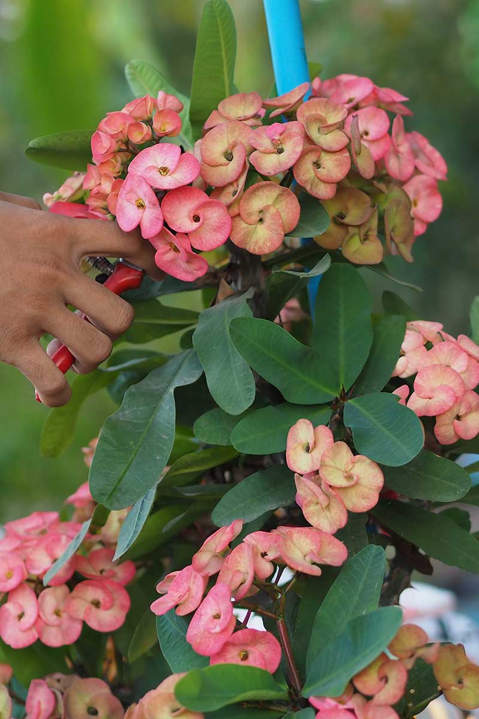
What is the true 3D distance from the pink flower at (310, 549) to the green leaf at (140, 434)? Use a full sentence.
A string stretched from the pink flower at (310, 549) to the green leaf at (140, 434) would measure 17.5 cm.
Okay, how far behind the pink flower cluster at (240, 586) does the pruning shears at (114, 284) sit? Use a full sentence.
The pruning shears at (114, 284) are more remote from the camera than the pink flower cluster at (240, 586) by 15.3 cm.
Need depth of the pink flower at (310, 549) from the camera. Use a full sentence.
From the viewpoint of this photo, the pink flower at (310, 549) is 74.0 cm away.
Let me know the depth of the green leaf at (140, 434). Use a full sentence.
The distance from the camera to the green leaf at (140, 434) is 84.0 cm.
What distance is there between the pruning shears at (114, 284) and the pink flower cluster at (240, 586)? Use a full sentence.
The estimated distance from the pink flower cluster at (240, 586) to the pruning shears at (114, 284) is 28.2 cm.
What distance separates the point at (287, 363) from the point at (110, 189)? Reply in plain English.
Straight-line distance, the point at (287, 363) to the point at (110, 189): 19.8 cm.
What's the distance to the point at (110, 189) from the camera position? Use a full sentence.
The picture puts the point at (110, 189) at a depth of 86.4 cm.
